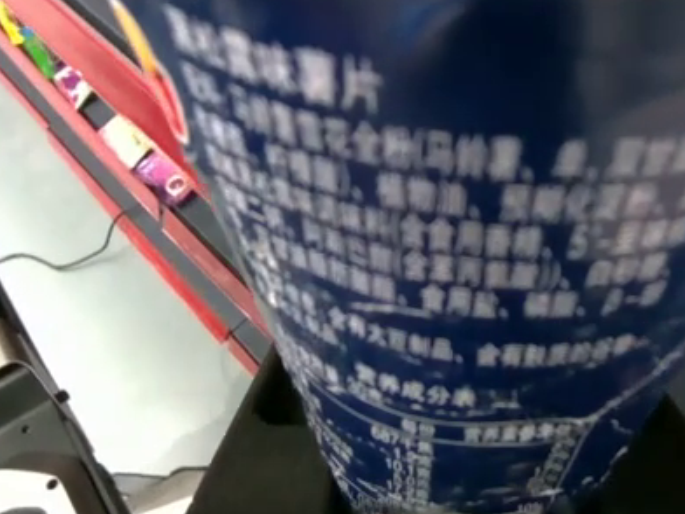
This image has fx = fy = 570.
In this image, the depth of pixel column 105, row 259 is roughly 1.5 metres.
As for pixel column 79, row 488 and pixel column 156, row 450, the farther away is pixel column 156, row 450.
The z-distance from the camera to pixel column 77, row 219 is 1.5 metres.
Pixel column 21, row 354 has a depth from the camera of 0.5 metres.
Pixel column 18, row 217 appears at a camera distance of 1.6 metres.
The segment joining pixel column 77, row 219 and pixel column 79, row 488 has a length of 1.2 metres.
